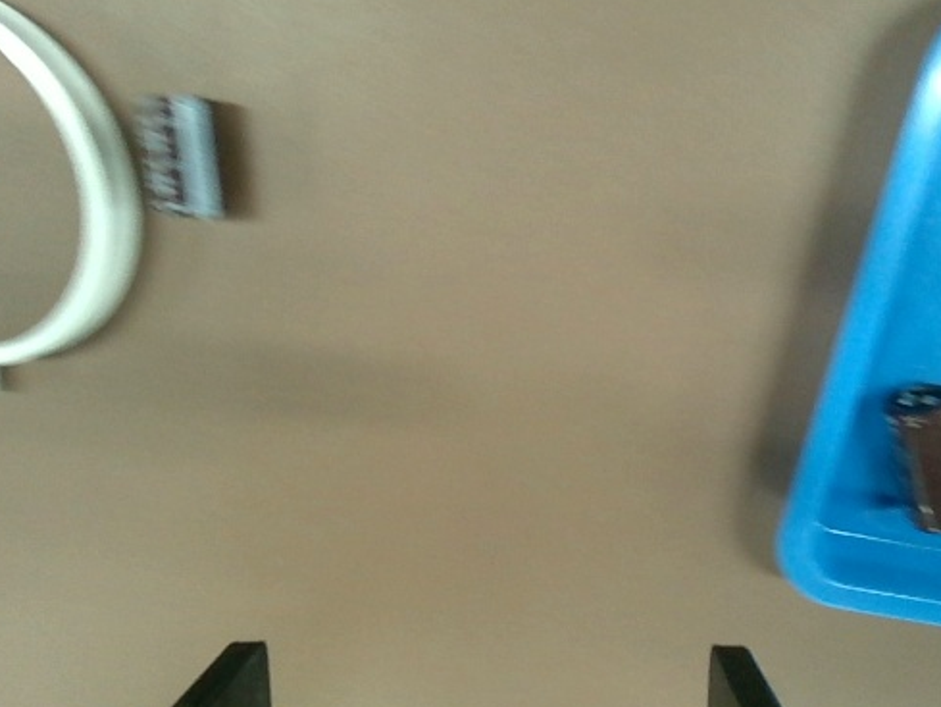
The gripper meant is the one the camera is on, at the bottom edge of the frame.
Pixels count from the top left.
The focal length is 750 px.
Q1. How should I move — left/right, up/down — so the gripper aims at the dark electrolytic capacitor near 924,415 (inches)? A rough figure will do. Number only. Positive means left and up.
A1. -7, 2

